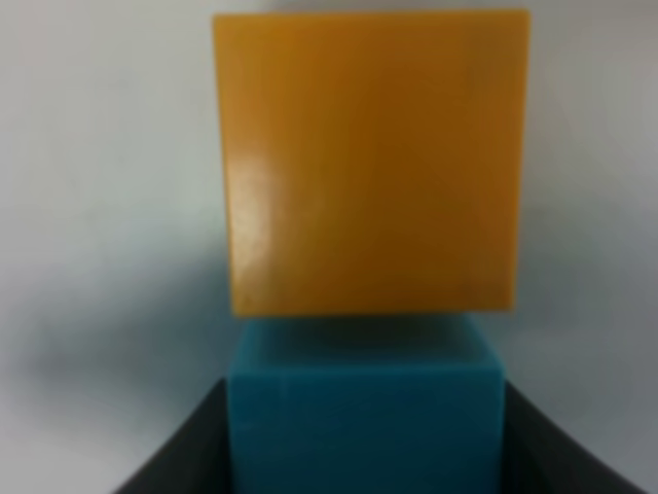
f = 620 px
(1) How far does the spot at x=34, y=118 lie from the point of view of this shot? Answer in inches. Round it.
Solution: 6 in
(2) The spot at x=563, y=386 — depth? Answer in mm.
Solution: 149 mm
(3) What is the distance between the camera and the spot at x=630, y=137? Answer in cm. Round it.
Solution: 14 cm
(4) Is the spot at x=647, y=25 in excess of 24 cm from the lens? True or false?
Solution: false
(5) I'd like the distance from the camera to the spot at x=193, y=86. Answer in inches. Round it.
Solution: 5 in
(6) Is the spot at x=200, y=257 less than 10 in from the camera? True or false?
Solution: true
